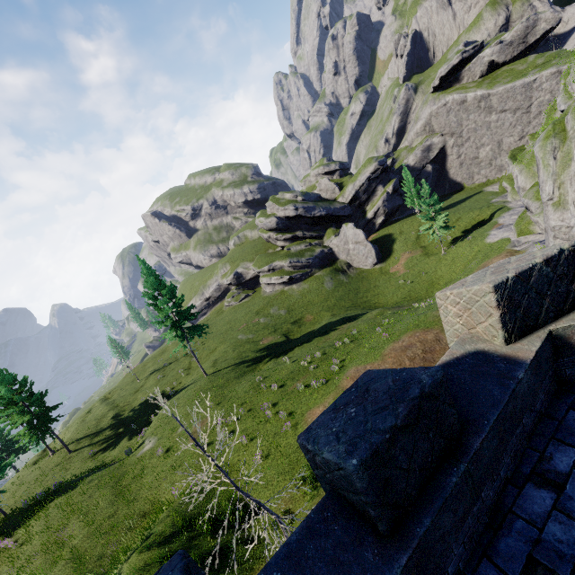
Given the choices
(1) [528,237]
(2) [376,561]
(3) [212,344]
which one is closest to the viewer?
(2) [376,561]

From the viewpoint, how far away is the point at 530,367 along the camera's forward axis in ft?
11.6

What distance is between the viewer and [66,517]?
66.9 feet

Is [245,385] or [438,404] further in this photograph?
[245,385]

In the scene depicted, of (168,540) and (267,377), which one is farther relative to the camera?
(267,377)

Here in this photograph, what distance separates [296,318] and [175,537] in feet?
101

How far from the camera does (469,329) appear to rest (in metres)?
4.44

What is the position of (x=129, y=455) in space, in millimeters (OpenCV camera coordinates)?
(-13694, 14630, 24969)

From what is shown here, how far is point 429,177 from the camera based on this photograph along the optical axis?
60562 mm

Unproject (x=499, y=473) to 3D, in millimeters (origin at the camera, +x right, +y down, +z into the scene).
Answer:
(2426, 2129, 3283)

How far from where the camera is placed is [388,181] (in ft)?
186

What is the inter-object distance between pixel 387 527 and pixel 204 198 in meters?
84.4

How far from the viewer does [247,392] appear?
85.7 ft

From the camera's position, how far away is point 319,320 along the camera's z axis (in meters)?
40.7

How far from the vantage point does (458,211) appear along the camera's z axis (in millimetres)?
48469

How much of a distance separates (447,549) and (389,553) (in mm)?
714

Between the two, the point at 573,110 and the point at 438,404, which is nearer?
the point at 438,404

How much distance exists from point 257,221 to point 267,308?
19.3 metres

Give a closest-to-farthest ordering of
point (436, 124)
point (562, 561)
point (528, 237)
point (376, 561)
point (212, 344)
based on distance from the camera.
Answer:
point (376, 561), point (562, 561), point (528, 237), point (212, 344), point (436, 124)

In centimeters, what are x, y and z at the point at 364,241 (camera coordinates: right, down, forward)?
(1366, -823, 5112)

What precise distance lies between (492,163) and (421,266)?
28.6 metres

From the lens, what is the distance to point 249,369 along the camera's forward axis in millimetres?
32375

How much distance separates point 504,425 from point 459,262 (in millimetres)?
39349
